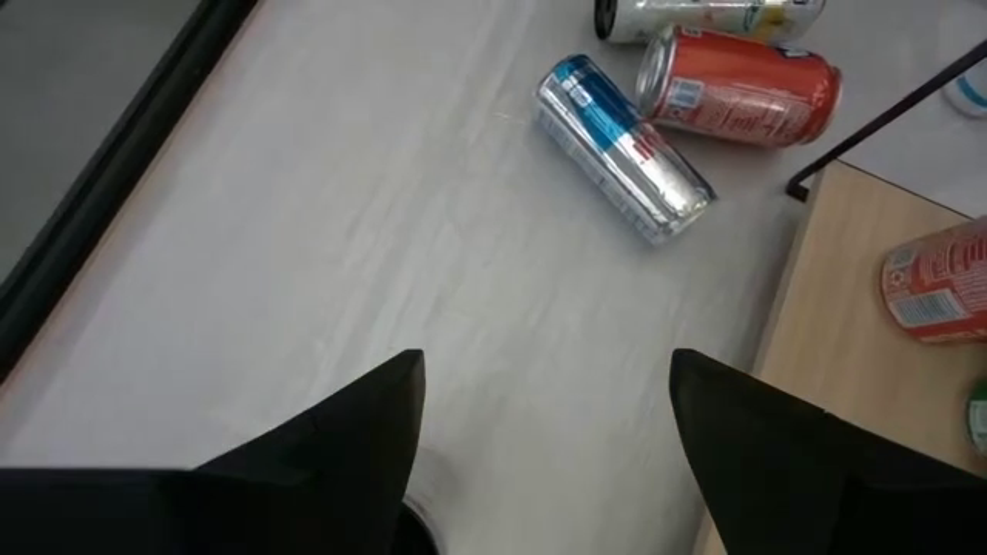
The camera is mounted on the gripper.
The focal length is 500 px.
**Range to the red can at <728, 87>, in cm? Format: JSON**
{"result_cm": 31.6}

